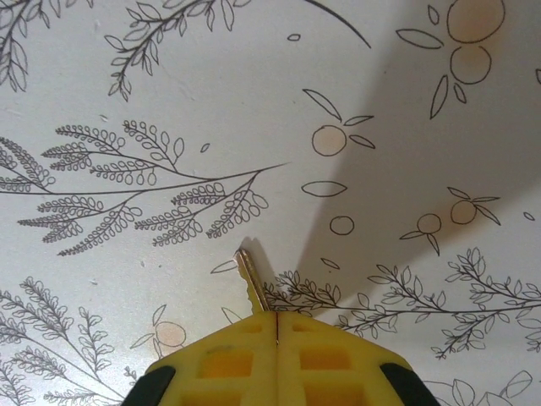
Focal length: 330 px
Question: What depth would a depth sensor at the camera report for point (152,254), in inches?
Answer: 3.7 inches or so.

Question: In this picture, how far from the camera is the key at (251,283), in inches?
Answer: It's 3.7 inches away.

Question: Find the real distance, not the image one, between the table at (169,76) and the key at (251,283). I need it in inches.
Answer: About 2.3 inches, straight-line.

